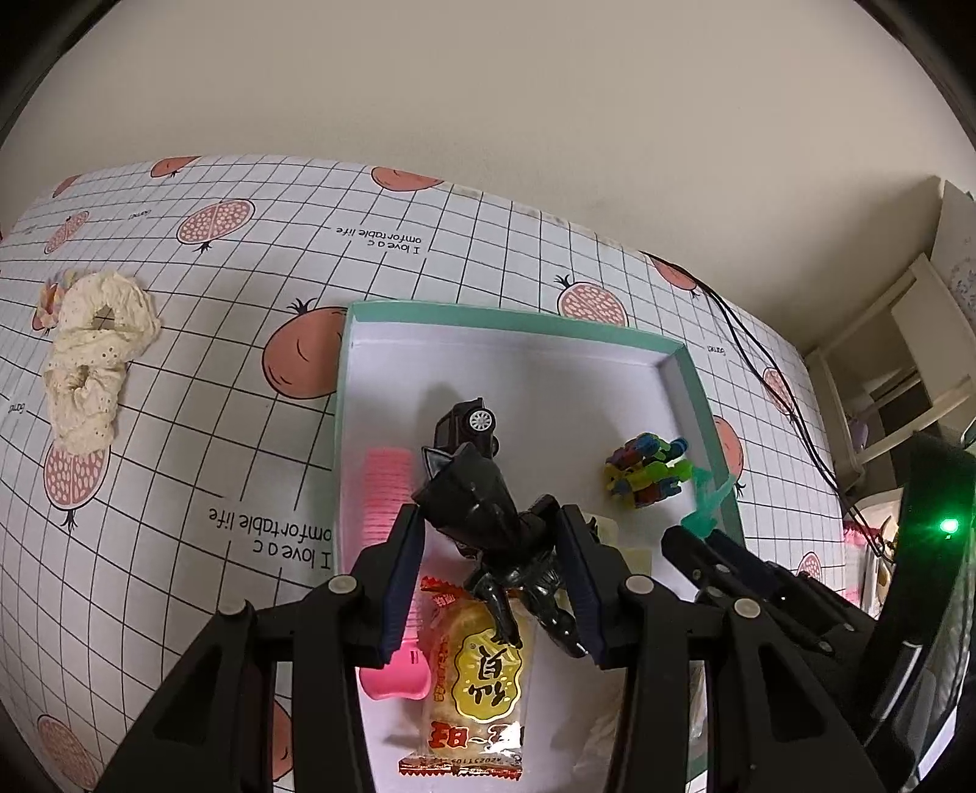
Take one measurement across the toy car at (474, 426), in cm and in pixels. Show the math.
Real size ~ 2.7 cm
Edge pixels: (438, 422), (494, 429)
Size in the image = sqrt((494 - 438)**2 + (429 - 422)**2) = 56 px
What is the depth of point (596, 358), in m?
0.249
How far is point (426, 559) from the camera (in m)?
0.166
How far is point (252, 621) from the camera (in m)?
0.062
